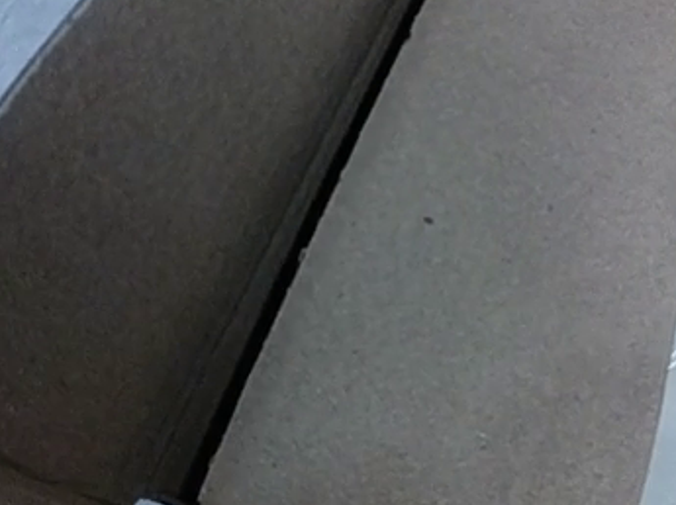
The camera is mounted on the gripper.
[request] How much farther off is point (671, 419) than point (302, 447), in metres? Number only.
[reply] 0.075
[request] I'm wondering how far point (408, 67) is from point (571, 380). (Unit: metres) Number only.
[reply] 0.057
[request] Depth of point (408, 67) from the viewer, in metres? Number only.
[reply] 0.111
[request] What's the 3D distance point (671, 419) to point (44, 351), in metres? Number only.
[reply] 0.151
[request] How far from the camera would you say point (531, 308) is, in metres? Number only.
[reply] 0.089
[request] How far is point (459, 392) from where the picture was taken, in metres? Number only.
[reply] 0.085
